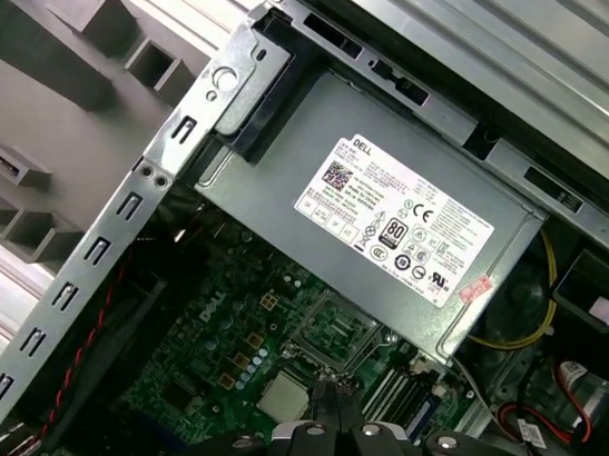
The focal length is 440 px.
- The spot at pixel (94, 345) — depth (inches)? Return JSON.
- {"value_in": 7.4}
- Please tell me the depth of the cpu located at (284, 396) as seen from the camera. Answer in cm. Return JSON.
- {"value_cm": 32.5}
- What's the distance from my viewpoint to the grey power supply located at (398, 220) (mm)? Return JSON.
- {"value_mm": 191}
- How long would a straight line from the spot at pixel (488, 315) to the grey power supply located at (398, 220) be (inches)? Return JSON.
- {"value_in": 7.7}
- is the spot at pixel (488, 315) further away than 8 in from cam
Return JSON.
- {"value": true}
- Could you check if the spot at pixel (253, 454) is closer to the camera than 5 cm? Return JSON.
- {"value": false}
